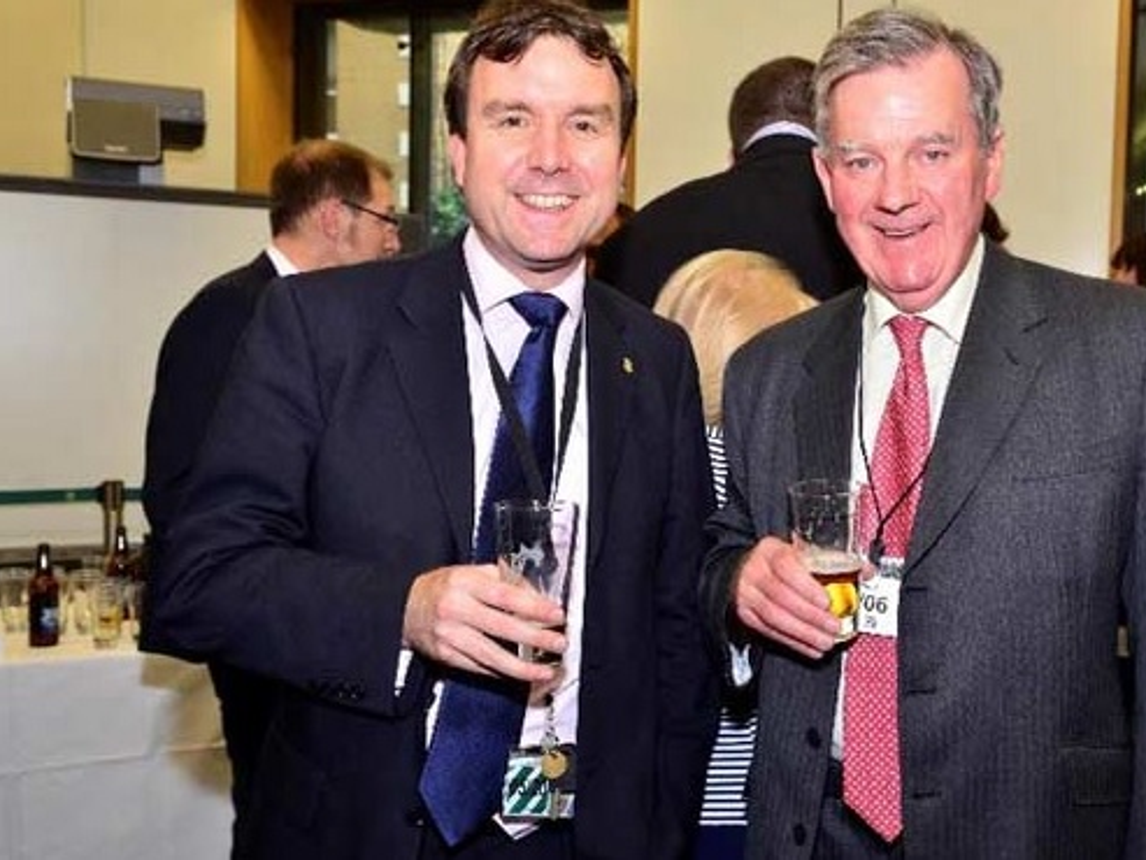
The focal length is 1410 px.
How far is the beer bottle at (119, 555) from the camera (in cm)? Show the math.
Edge pixels: (124, 525), (113, 578)
Real size: about 15.1 cm
Apparent size = sqrt((124 - 113)^2 + (578 - 525)^2) = 54 px
Distance from the camera = focal length * real size / apparent size = 1410 * 15.1 / 54 = 394.3 cm
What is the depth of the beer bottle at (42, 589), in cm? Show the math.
Edge pixels: (43, 543), (45, 647)
Real size: about 25.0 cm
Apparent size = sqrt((45 - 43)^2 + (647 - 543)^2) = 104 px
Distance from the camera = focal length * real size / apparent size = 1410 * 25.0 / 104 = 338.9 cm
